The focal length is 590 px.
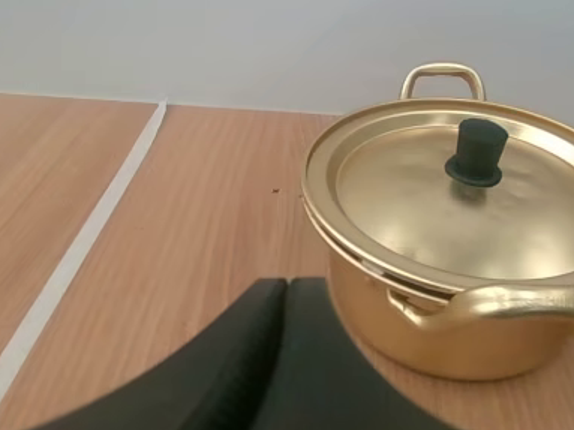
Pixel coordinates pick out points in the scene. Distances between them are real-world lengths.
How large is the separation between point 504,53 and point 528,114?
0.13 m

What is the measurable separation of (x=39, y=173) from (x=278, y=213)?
169 mm

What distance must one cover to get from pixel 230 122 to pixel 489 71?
0.704 feet

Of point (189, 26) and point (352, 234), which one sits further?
point (189, 26)

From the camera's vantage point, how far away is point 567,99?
0.46 m

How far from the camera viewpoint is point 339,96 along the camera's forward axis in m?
0.48

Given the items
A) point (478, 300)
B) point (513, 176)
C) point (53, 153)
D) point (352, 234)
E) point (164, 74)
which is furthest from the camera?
point (164, 74)

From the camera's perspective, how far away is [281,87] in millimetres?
481

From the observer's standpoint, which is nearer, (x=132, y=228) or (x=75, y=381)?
(x=75, y=381)

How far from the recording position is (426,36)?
0.44 metres

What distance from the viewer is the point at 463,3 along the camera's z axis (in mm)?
419

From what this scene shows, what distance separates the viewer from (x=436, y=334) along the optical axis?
24.1 centimetres

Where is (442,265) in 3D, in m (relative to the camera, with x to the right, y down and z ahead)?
(0.064, 0.021, 0.234)

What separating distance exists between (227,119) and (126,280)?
0.638 ft

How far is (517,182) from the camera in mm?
273

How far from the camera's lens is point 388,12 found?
0.43 metres

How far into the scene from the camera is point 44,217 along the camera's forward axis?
1.239ft

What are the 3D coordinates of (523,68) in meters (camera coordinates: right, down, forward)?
(0.190, -0.118, 0.444)

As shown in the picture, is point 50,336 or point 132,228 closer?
point 50,336

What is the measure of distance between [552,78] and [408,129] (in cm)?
19.5

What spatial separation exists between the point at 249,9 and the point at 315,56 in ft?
0.20

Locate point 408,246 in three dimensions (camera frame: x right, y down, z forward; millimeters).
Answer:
(51, 13, 244)

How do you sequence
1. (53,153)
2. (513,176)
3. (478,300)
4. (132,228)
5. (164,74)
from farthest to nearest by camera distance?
(164,74) → (53,153) → (132,228) → (513,176) → (478,300)
